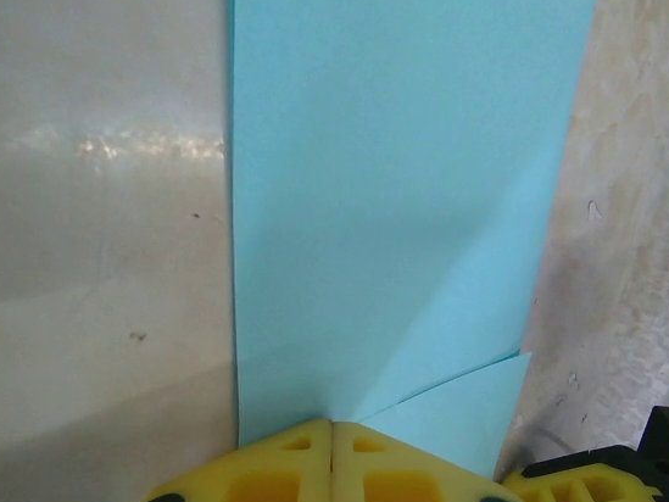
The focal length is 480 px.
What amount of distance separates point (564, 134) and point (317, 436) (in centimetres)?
11.3

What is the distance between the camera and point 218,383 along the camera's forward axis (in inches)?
2.88

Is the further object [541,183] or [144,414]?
[541,183]

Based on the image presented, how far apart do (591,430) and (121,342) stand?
0.255 meters

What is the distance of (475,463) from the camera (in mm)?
149

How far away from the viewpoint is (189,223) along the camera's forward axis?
6.4 centimetres

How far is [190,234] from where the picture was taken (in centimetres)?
6.5

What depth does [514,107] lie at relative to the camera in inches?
4.68

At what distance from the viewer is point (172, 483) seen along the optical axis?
6.5 cm

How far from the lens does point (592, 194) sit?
0.167 meters

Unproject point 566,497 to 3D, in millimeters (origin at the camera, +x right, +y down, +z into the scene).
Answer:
(77, 82, 156)

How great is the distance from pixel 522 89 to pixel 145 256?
10.0 cm

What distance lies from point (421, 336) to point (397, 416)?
0.020 m

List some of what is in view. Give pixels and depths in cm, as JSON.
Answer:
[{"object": "paper", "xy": [396, 194], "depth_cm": 9.4}]

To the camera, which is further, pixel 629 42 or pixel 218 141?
pixel 629 42

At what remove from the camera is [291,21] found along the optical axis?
0.069 metres

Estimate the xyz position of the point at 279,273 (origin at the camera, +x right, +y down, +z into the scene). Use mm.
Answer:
(-9, 4, 77)

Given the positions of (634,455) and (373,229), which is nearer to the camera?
(373,229)
